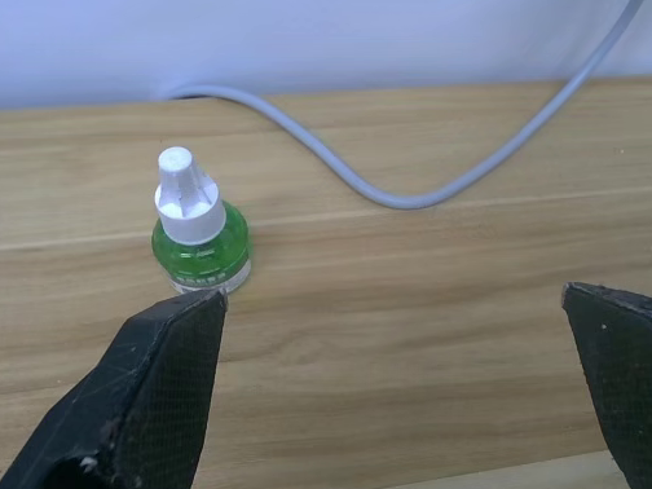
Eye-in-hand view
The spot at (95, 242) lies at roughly 10.3 in from the camera.
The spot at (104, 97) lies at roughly 13.0 in from the camera.
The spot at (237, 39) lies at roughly 12.1 in from the camera.
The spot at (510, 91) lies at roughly 12.8 in from the camera.
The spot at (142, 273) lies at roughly 9.9 in from the camera.
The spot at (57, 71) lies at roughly 12.2 in from the camera.
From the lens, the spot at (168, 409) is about 2.8 in away.
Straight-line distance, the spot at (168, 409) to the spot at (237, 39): 10.9 in.
